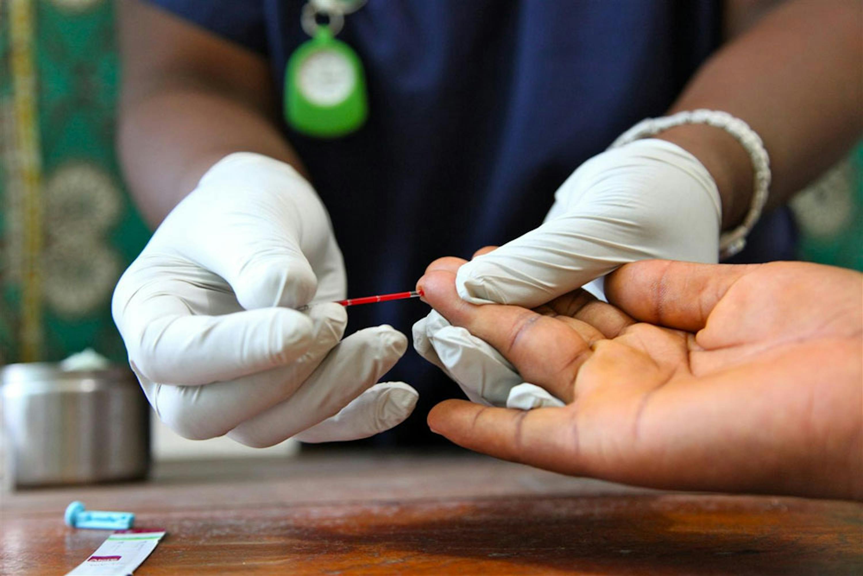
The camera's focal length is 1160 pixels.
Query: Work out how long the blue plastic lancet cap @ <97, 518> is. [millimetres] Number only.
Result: 30
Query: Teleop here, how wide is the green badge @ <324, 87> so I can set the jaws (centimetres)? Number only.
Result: 4.6
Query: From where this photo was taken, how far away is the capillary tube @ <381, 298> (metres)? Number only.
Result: 0.485
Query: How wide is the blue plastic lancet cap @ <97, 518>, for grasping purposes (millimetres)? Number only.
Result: 8
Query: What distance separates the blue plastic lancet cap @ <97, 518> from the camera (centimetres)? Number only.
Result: 49.2
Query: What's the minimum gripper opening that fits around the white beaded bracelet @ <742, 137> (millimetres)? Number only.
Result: 62
